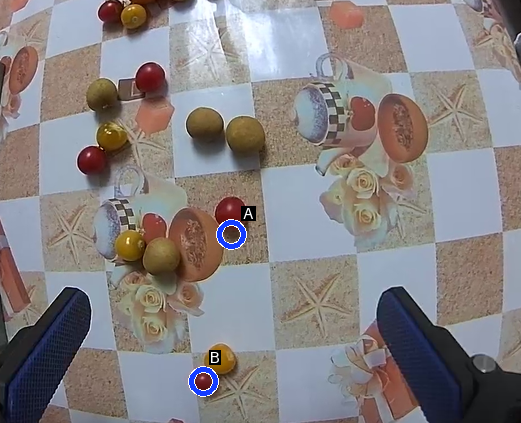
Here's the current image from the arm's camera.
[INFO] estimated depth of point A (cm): 24.2
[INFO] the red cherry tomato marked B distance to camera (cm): 22.4
